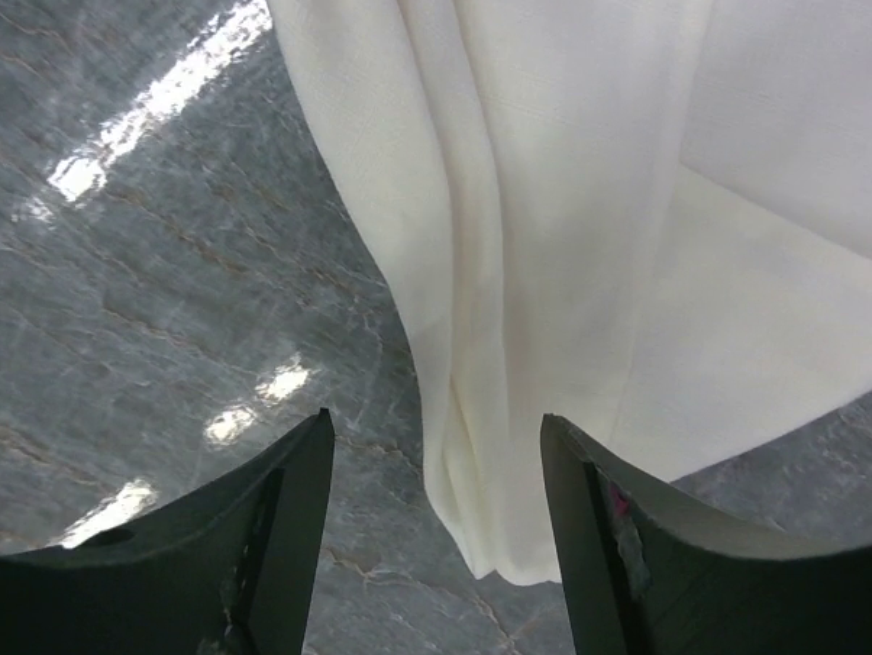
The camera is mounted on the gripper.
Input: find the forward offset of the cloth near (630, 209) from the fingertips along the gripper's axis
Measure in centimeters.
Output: Roughly 6.8 cm
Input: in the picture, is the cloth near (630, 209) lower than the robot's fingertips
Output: No
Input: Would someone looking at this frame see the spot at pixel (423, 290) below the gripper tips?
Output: No
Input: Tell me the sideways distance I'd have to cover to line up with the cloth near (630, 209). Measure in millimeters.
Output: 61 mm right
